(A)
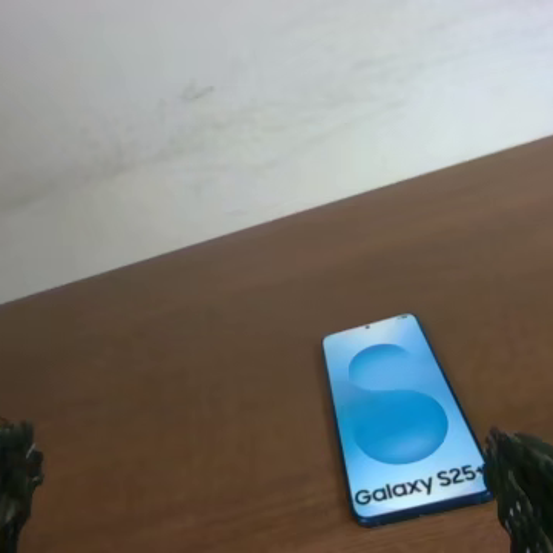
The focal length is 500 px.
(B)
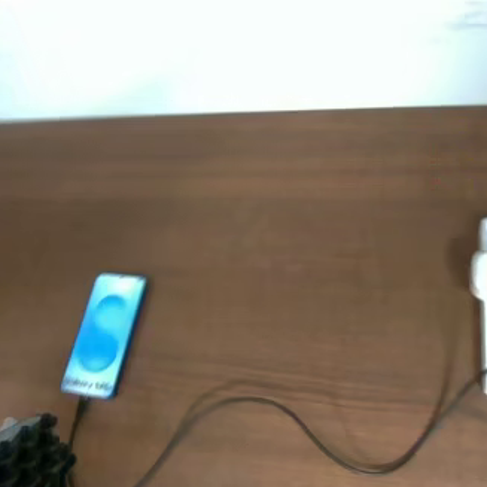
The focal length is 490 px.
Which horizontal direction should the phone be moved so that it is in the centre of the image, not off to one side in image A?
left
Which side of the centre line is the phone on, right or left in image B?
left
